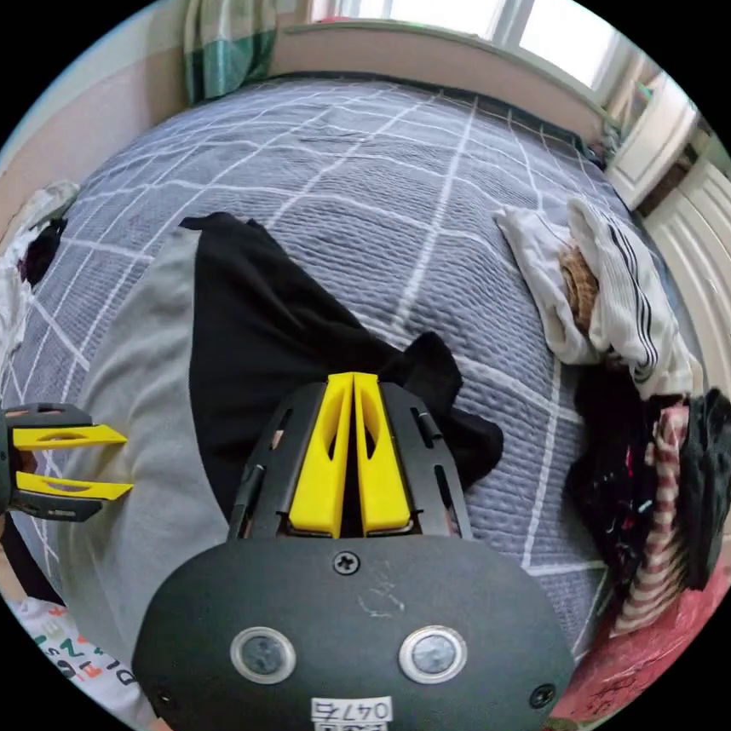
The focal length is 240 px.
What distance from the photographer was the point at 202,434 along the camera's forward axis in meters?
0.164

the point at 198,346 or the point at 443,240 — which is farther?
the point at 443,240

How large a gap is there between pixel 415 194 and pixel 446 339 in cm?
23.5

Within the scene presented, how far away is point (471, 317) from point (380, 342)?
3.96 inches

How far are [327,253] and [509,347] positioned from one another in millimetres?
209

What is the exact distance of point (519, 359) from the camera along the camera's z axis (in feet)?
0.681

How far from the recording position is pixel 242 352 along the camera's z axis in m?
0.185

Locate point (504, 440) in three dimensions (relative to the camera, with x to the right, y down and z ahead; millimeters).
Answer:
(121, 64, 180)

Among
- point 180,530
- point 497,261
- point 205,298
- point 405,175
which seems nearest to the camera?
point 180,530

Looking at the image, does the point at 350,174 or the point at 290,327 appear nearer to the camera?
the point at 290,327

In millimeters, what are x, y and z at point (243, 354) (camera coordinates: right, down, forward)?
(-102, -10, 184)

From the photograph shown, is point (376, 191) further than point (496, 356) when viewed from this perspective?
Yes

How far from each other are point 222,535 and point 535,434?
0.291 metres

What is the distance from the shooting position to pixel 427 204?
0.281m

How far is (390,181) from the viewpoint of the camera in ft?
0.980

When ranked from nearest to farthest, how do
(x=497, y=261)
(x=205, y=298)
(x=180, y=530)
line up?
(x=180, y=530) < (x=205, y=298) < (x=497, y=261)

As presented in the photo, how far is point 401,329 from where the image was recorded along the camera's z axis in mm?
209

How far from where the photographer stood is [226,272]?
0.672 ft

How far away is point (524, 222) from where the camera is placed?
24.9cm

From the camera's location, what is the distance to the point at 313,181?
29.2 centimetres

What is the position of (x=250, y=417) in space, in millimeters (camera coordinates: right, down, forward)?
(-89, 40, 169)

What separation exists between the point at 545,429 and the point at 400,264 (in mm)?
223

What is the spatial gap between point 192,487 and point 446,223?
1.297 ft
